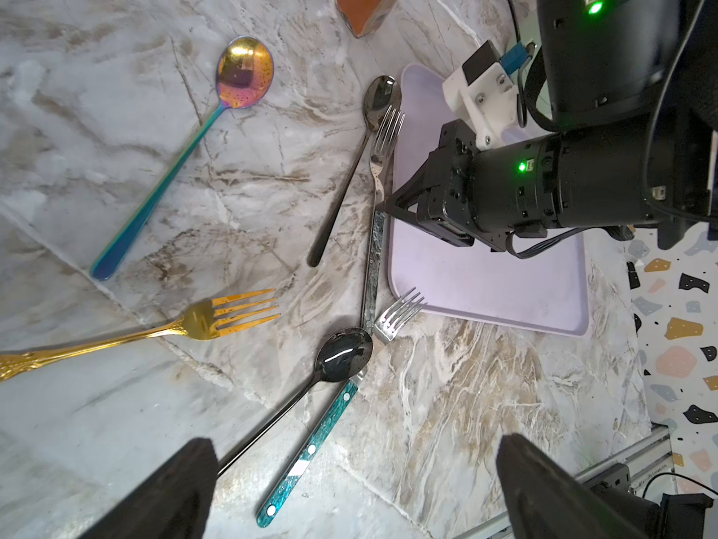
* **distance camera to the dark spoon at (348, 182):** 30 centimetres
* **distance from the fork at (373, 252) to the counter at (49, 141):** 24 centimetres
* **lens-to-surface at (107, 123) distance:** 21 centimetres
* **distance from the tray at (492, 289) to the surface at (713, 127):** 27 centimetres
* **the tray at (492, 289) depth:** 38 centimetres
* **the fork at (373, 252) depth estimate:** 30 centimetres
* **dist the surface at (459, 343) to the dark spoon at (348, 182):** 21 centimetres
